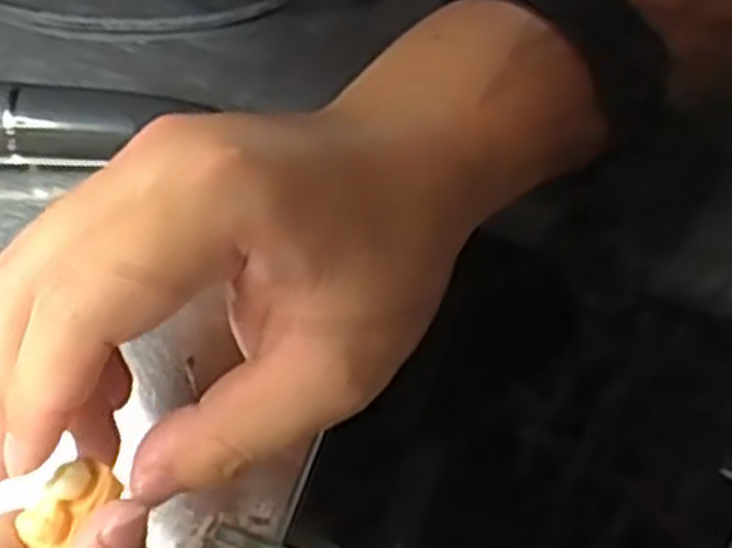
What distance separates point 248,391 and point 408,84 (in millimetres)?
96

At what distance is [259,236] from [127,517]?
0.236 ft

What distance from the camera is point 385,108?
269 mm

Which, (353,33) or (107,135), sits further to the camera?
(353,33)

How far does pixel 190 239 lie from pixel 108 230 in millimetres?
18

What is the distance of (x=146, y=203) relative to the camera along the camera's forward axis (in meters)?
0.22

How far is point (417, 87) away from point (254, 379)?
9.3cm

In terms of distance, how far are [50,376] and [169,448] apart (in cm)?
3.7

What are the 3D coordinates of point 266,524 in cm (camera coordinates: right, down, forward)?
(-3.0, 7.6, 30.3)

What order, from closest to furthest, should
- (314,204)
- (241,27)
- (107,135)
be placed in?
(314,204), (107,135), (241,27)

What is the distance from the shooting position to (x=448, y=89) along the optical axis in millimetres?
274

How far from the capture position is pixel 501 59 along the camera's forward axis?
11.20 inches

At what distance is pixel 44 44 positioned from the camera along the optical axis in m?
0.36

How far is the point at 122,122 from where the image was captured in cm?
33.0

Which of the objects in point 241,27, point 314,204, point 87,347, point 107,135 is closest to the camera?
point 87,347

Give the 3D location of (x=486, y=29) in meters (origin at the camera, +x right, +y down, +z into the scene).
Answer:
(0.034, -0.071, 0.291)

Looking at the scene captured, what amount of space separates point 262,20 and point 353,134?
0.420ft

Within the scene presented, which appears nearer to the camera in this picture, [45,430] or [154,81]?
[45,430]

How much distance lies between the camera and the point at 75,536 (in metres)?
0.23

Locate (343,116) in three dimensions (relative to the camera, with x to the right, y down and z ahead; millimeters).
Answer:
(-6, -42, 266)

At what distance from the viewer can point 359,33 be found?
367 mm

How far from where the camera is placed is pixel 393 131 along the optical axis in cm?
26.2
